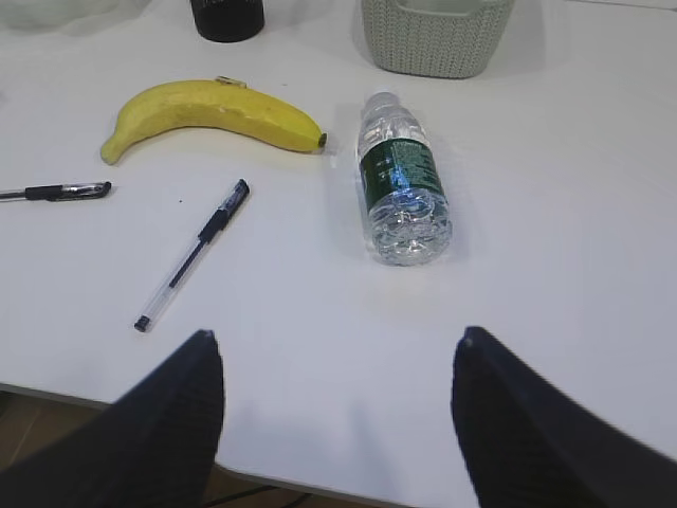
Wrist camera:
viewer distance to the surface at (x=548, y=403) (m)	0.085
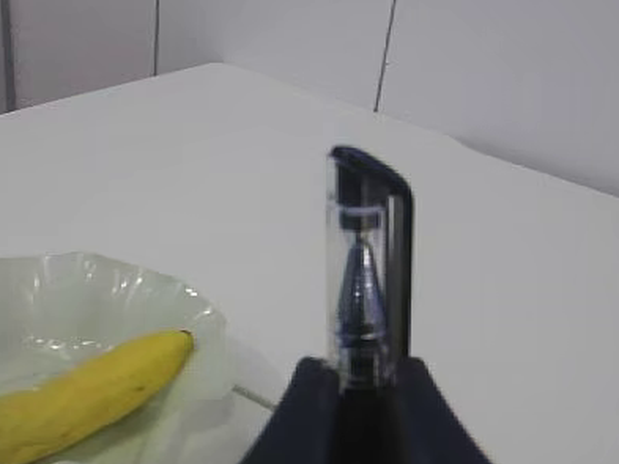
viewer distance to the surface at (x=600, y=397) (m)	0.571
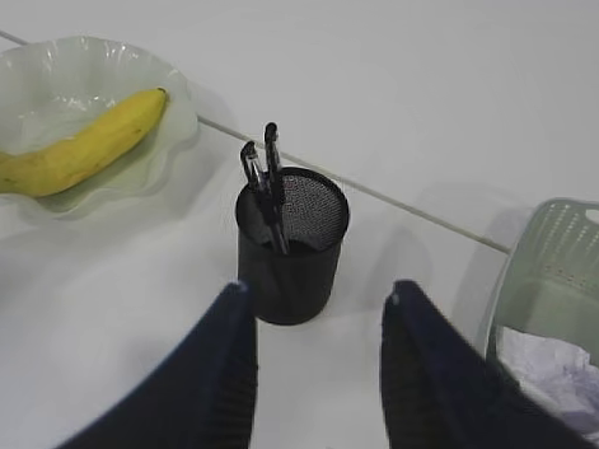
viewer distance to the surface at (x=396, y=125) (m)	0.661
